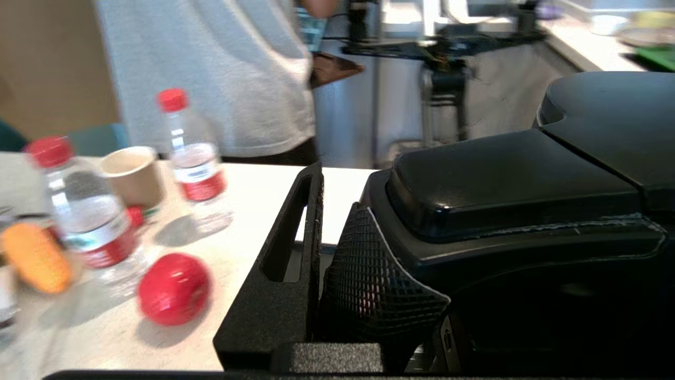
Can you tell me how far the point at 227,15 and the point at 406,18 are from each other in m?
1.191

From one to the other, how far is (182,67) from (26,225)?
0.353 m

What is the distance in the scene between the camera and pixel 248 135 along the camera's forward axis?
720 mm

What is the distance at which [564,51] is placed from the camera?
4.153 feet

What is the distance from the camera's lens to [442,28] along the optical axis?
1285 mm

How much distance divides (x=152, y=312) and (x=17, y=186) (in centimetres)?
49.8

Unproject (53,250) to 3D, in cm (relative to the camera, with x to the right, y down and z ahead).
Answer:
(-38.1, 7.5, 45.6)

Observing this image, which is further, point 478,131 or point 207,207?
point 478,131

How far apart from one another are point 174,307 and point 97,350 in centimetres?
10.8

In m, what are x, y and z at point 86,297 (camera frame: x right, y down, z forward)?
(-0.321, 0.133, 0.436)

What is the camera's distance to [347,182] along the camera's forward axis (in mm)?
627

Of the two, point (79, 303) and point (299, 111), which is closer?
point (79, 303)

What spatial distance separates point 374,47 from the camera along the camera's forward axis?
139.4 cm

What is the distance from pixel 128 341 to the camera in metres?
0.388

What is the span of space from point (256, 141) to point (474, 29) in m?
1.002

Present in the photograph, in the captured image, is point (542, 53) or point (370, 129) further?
point (370, 129)

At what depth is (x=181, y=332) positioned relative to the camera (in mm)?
397

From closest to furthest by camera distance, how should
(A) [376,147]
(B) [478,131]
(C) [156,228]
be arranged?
1. (C) [156,228]
2. (B) [478,131]
3. (A) [376,147]

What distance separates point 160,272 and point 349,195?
0.320 meters

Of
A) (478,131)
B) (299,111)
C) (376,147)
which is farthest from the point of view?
(376,147)

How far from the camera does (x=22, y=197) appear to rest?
60.4 centimetres

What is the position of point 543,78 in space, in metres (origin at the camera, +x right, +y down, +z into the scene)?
(0.842, -0.471, 1.371)

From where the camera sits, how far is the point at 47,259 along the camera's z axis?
442 mm
